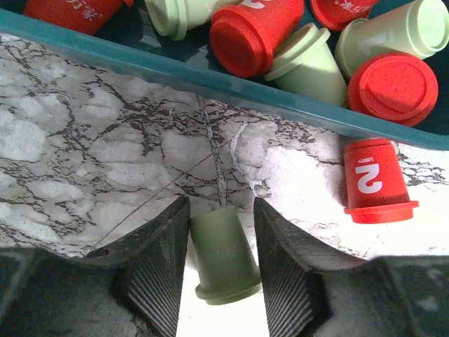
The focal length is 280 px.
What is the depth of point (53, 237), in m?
0.143
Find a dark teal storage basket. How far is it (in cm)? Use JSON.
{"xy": [191, 55], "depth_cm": 15.0}
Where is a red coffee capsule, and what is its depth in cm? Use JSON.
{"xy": [248, 29], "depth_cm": 12.0}
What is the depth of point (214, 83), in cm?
8.8
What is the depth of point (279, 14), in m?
0.127
